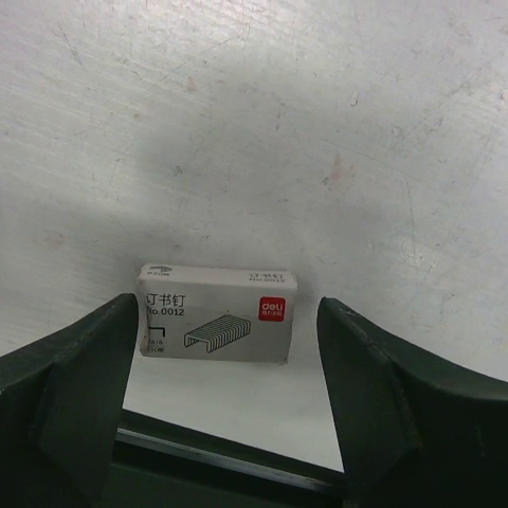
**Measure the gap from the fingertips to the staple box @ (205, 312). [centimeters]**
1.2 centimeters

